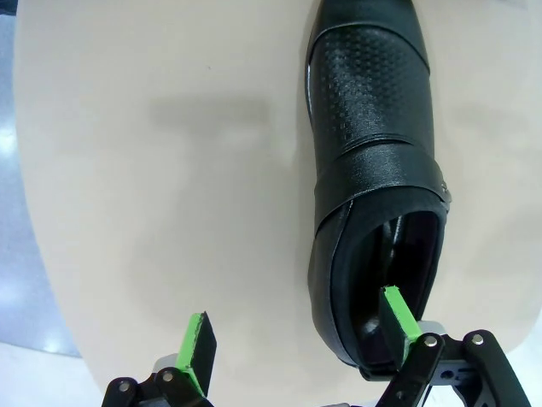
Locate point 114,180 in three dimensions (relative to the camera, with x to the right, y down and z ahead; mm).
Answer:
(-114, -17, 207)

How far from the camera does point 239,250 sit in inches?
9.19

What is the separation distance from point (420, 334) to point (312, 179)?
0.14m

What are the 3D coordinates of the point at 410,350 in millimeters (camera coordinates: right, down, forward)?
(52, 54, 98)

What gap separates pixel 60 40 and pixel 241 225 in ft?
0.66

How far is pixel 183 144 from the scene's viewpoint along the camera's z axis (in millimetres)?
205

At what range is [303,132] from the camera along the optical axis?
211 mm

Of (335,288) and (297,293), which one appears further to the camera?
(297,293)

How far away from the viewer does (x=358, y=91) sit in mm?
148

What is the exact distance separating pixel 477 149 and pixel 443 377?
21.6 cm

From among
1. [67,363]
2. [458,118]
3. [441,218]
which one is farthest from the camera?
[67,363]

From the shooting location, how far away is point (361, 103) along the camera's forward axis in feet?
0.48

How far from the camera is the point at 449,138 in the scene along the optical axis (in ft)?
0.73

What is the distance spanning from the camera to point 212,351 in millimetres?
123

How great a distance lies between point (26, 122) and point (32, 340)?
1929 millimetres

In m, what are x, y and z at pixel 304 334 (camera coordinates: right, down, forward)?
(0.030, 0.120, 0.266)

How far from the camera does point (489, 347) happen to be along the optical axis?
0.261 ft

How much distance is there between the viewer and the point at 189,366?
0.316 feet

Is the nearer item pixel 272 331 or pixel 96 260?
pixel 96 260

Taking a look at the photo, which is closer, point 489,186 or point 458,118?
point 458,118

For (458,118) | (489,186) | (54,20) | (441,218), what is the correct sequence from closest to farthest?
(441,218)
(54,20)
(458,118)
(489,186)

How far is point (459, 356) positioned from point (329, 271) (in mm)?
78

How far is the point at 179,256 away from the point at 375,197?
15.9cm
